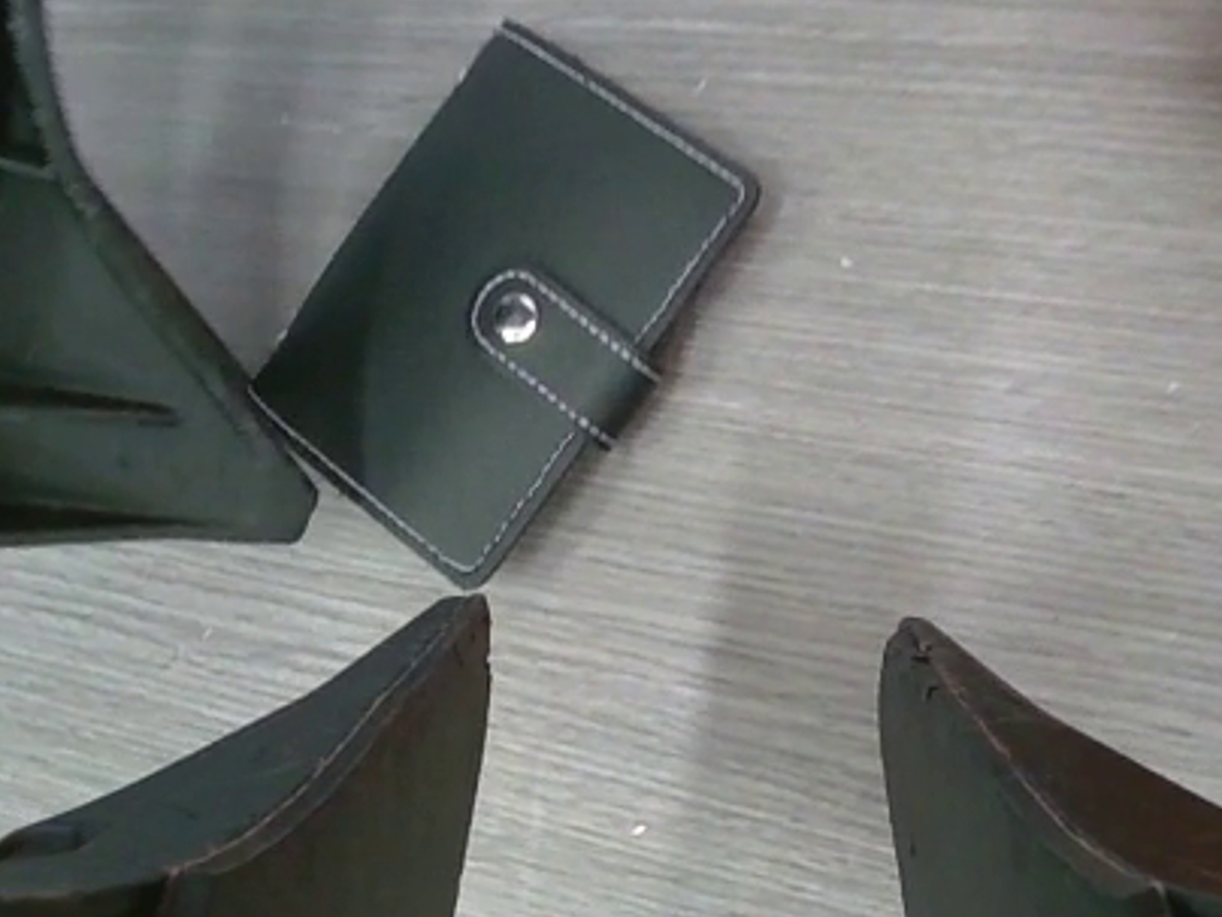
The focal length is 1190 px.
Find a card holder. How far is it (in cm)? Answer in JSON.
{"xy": [476, 340], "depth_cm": 24.9}
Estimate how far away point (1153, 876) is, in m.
0.070
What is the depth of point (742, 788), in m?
0.244
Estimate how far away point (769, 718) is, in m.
0.244
